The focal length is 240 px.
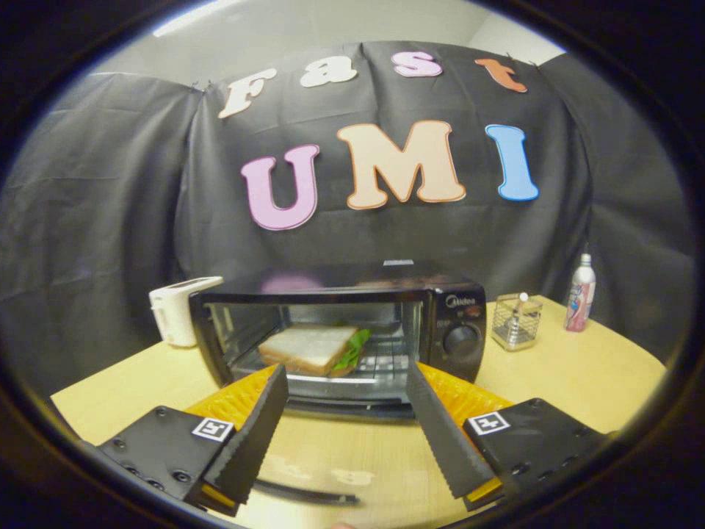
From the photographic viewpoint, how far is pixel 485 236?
642 millimetres

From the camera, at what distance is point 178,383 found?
0.993ft

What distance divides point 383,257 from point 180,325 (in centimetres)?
59.6

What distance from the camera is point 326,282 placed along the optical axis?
26.9 cm

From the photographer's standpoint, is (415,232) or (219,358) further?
(415,232)

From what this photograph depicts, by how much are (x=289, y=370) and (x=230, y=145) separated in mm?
941

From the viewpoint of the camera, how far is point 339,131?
66.0 centimetres

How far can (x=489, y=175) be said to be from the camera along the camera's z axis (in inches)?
23.80

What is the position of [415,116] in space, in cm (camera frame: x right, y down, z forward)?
(20.1, -54.5, 61.1)

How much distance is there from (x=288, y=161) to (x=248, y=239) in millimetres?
336

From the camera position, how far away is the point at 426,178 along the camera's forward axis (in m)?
0.640

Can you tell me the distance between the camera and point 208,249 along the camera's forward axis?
2.644ft

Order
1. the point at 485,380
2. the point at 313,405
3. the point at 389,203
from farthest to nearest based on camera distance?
the point at 389,203
the point at 485,380
the point at 313,405

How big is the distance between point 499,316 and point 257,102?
1.161 meters

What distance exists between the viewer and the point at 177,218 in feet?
2.536

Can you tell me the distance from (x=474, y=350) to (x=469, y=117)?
800mm

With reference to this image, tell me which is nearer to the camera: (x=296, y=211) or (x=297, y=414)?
(x=297, y=414)

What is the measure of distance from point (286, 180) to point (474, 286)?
28.00 inches

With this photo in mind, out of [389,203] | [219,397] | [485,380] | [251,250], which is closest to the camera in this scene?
[219,397]

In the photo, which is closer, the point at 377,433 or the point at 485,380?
the point at 377,433

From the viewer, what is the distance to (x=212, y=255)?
2.654 feet

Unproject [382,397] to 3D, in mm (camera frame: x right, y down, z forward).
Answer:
(39, 189, 254)

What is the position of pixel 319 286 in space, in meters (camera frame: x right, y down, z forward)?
(-0.034, 0.026, 0.246)
